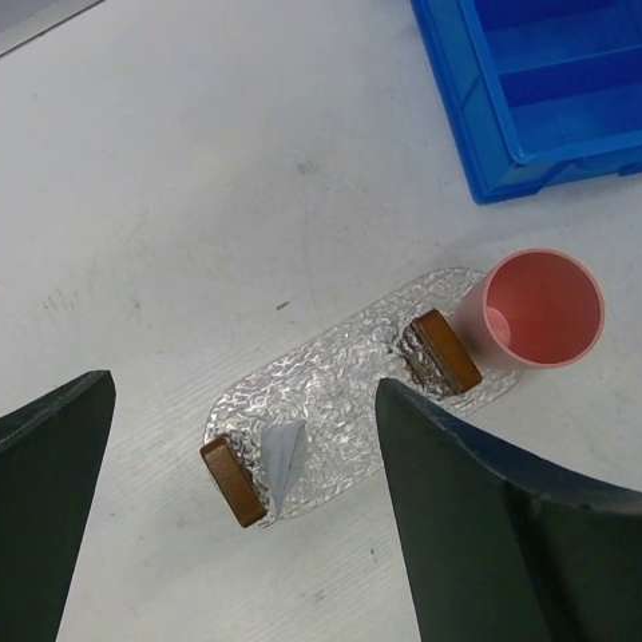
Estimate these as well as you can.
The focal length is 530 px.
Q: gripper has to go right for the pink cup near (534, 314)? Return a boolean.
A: true
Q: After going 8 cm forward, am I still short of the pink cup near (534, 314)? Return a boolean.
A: true
